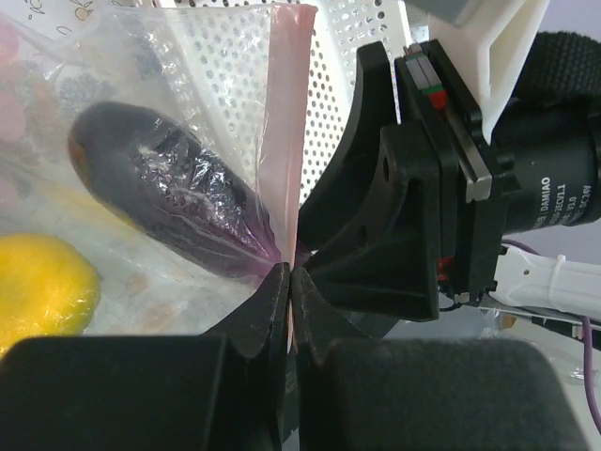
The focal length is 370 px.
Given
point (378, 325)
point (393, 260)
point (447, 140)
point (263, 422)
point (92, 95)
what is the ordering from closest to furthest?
1. point (263, 422)
2. point (447, 140)
3. point (393, 260)
4. point (92, 95)
5. point (378, 325)

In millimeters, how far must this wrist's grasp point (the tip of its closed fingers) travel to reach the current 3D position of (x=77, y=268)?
129

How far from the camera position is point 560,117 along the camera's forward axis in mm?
125

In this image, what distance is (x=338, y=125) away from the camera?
0.427 m

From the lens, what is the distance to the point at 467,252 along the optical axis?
135 mm

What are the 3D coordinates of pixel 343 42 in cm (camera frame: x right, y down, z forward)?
(5.5, -20.3, 39.9)

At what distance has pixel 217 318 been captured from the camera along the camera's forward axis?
359 mm

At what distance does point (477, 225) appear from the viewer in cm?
12.0

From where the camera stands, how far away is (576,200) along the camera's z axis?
0.419ft

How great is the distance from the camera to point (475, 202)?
11.0cm

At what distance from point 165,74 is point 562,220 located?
0.930ft

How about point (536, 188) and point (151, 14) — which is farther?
point (151, 14)

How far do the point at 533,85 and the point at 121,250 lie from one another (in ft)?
0.927

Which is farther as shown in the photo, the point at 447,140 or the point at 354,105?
the point at 354,105

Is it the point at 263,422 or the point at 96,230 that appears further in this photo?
the point at 96,230

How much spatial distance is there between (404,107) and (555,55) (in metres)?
0.050

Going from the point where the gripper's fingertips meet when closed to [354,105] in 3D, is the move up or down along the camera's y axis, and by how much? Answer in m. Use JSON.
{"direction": "up", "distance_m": 0.072}

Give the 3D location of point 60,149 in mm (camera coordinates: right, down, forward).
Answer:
(-162, -55, 254)

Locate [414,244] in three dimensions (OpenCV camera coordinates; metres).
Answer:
(0.045, 0.006, 0.136)

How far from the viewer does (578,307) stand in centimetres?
38.7

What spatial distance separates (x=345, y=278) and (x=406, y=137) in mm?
78

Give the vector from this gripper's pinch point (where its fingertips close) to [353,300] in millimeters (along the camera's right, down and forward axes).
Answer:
(31, 17, 31)

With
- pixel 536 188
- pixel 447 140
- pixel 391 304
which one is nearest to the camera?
pixel 447 140

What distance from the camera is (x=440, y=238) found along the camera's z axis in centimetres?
12.4

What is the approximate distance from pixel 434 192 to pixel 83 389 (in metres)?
0.098

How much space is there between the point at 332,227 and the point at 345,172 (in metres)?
0.038

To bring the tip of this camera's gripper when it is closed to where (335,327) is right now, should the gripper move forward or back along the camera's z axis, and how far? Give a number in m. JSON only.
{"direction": "back", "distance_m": 0.066}
